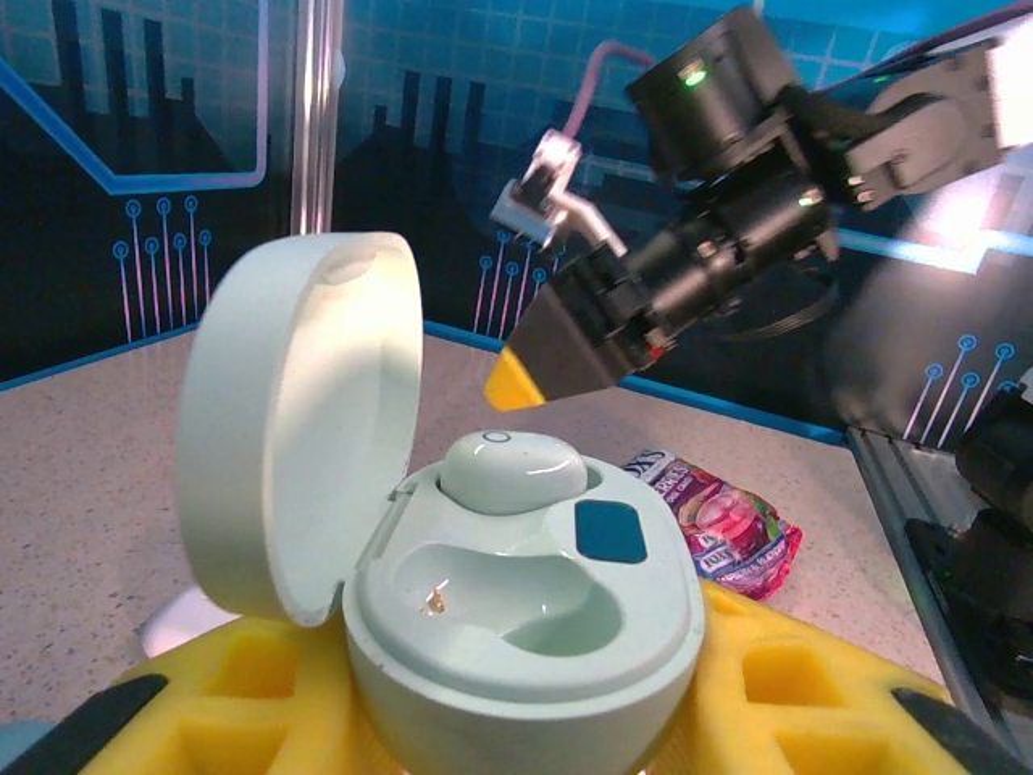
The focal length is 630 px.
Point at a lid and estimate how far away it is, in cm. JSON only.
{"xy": [334, 412], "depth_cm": 8.7}
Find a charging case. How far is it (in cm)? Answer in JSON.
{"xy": [528, 641], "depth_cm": 6.4}
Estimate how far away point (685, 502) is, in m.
0.434
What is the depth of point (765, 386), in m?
0.752
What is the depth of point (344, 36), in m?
0.776
